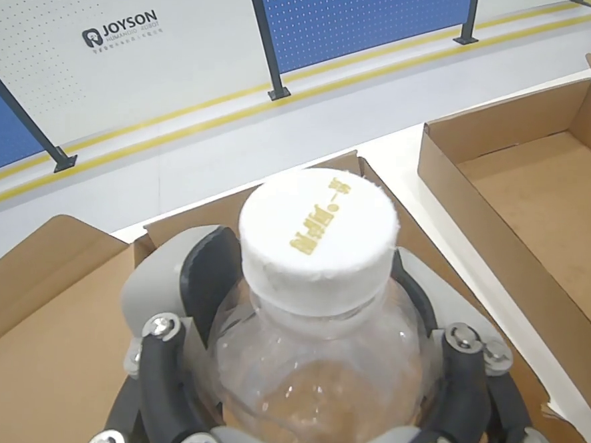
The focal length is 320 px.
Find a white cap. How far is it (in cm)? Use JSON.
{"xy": [316, 231], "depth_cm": 7.8}
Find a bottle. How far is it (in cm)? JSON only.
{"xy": [322, 356], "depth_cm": 8.9}
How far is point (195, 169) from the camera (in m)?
1.829
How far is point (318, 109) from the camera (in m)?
2.036
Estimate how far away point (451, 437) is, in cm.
6.6
